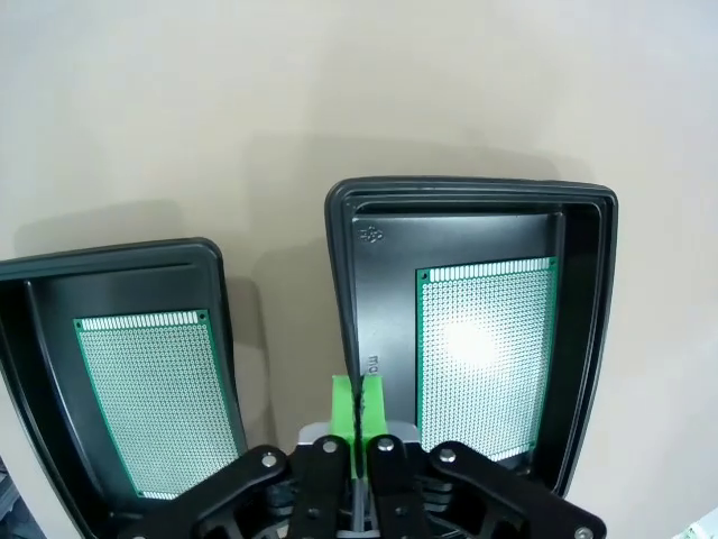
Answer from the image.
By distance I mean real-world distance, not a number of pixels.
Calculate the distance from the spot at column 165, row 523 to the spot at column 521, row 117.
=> 20.9 centimeters.
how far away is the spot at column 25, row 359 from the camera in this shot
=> 15.8 centimeters.
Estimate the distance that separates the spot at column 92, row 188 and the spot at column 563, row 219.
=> 22.1 centimeters.
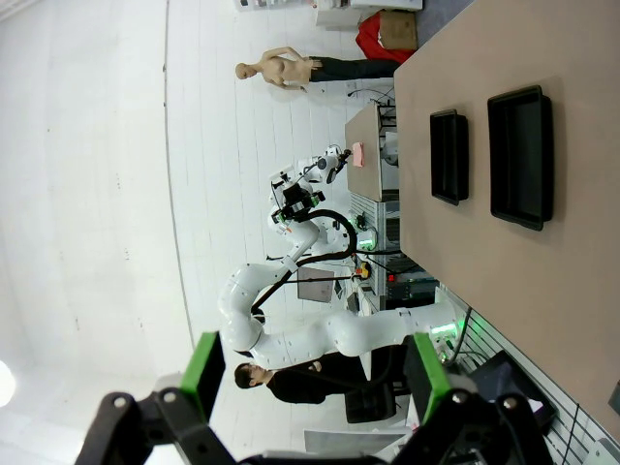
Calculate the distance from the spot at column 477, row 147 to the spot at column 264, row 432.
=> 336.5 centimeters.
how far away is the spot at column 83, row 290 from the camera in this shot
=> 333.1 centimeters.
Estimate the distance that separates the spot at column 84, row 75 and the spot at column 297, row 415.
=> 435.4 centimeters.
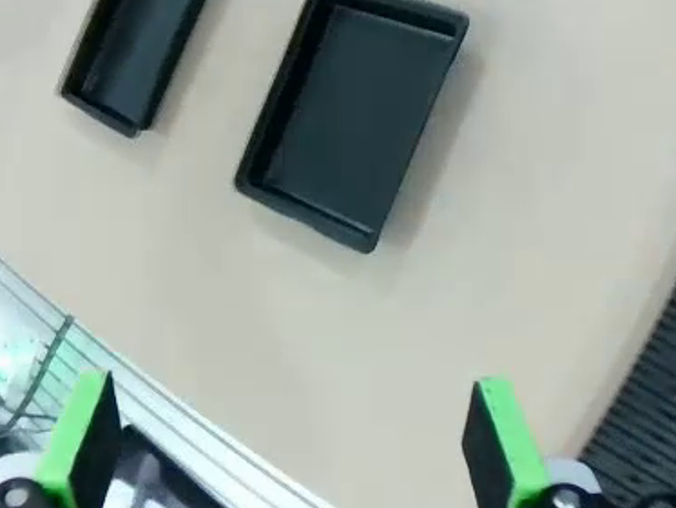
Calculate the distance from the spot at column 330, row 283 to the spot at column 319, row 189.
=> 7.6 centimeters.
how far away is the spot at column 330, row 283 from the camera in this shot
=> 51.6 centimeters.
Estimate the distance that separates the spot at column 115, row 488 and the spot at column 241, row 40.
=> 52.2 centimeters.
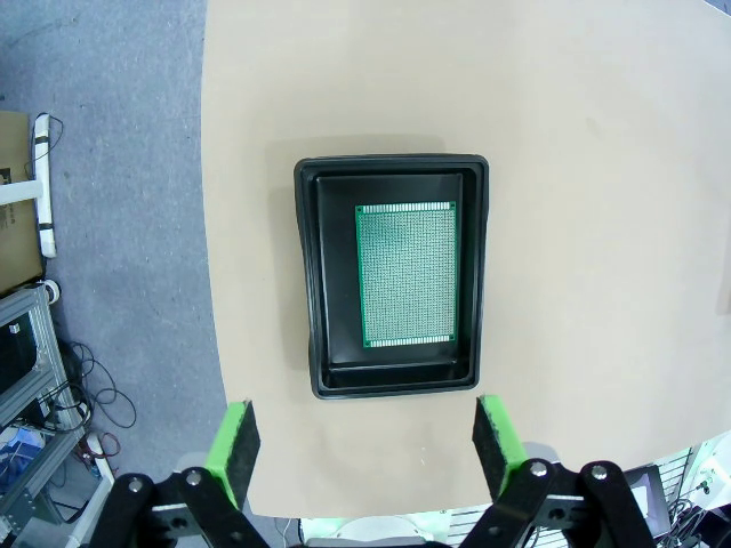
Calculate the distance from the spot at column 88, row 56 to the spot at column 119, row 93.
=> 20.0 centimeters.
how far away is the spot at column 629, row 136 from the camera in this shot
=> 31.0 centimeters.
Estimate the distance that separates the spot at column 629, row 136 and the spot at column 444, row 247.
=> 21.0 centimeters.
